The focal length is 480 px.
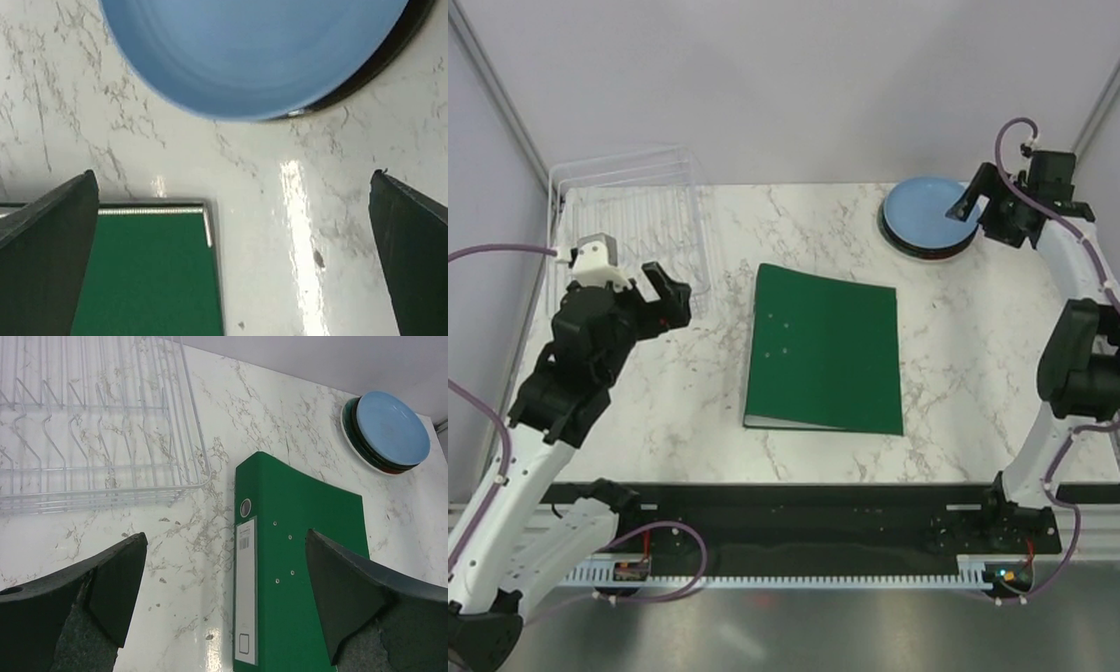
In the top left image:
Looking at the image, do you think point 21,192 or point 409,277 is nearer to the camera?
point 409,277

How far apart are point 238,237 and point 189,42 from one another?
0.458ft

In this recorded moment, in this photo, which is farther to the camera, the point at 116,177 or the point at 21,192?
the point at 21,192

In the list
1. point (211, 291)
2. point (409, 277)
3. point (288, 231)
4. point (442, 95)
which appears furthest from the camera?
point (211, 291)

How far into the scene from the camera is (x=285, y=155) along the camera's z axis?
312 mm

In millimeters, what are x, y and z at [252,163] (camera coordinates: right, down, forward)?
(19, -3, 325)

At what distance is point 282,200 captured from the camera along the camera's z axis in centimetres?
31.8

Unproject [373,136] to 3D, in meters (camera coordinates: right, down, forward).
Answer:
(0.089, -0.019, 0.281)

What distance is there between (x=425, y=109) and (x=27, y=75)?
0.331 meters

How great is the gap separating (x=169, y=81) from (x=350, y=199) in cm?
13.0

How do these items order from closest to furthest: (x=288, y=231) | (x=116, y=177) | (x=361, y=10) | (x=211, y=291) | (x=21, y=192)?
(x=361, y=10), (x=288, y=231), (x=211, y=291), (x=116, y=177), (x=21, y=192)

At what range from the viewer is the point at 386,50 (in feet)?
0.735

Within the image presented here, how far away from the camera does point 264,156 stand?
1.047 feet

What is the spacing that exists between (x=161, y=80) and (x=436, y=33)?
157 millimetres

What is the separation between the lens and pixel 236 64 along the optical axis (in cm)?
26.5

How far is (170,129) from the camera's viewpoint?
353 millimetres

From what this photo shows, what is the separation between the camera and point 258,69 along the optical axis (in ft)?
0.843

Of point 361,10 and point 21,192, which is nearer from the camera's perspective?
point 361,10

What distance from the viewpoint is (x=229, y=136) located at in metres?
0.330

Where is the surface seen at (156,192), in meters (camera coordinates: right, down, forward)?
(-0.051, 0.018, 0.369)

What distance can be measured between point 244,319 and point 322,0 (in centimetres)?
22.5

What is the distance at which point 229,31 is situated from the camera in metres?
0.265

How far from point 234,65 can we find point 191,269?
158mm
